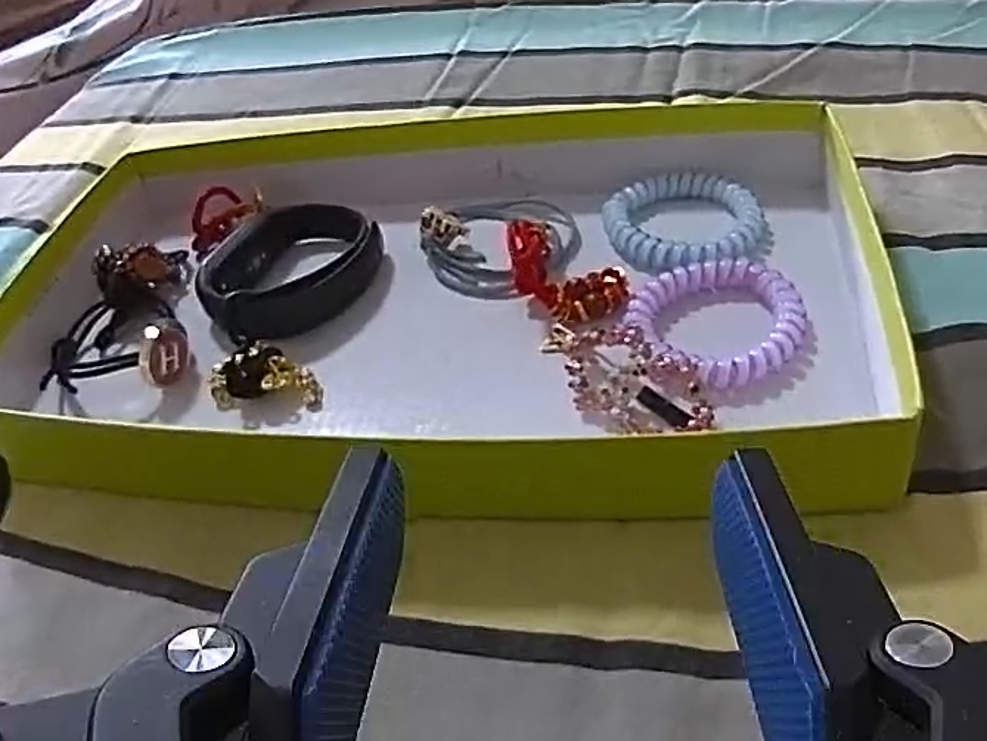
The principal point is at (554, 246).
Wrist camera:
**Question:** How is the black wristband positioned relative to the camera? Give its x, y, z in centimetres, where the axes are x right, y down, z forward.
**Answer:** (-8.6, 2.0, 27.5)

